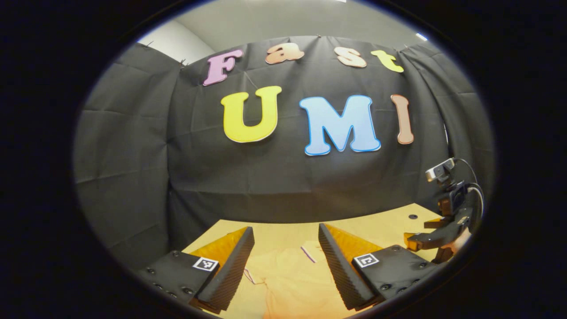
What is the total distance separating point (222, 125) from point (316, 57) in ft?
1.622

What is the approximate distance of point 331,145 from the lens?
0.441 m

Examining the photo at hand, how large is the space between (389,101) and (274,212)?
670 millimetres

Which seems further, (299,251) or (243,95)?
(243,95)

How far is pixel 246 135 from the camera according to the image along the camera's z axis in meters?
0.468

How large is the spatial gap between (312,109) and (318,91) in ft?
0.306

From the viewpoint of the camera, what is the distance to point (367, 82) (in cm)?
40.1

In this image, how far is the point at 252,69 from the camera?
45.5 cm

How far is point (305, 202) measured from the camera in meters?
0.464

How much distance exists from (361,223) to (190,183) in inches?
25.89

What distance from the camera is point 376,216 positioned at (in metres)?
0.338

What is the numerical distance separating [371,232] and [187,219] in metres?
0.752

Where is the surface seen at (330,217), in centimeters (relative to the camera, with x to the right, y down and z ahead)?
(17.3, 22.4, 45.8)

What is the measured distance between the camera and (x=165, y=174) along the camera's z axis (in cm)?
51.0

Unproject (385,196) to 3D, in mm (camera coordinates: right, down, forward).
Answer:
(403, 152, 435)

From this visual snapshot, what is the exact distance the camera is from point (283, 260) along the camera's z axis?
220 millimetres

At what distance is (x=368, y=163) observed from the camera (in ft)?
1.412

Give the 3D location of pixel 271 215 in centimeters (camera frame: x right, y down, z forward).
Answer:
(-4.2, 21.8, 47.8)

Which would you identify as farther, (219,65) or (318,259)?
(219,65)

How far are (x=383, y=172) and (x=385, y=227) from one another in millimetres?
248

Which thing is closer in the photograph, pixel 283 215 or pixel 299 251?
pixel 299 251
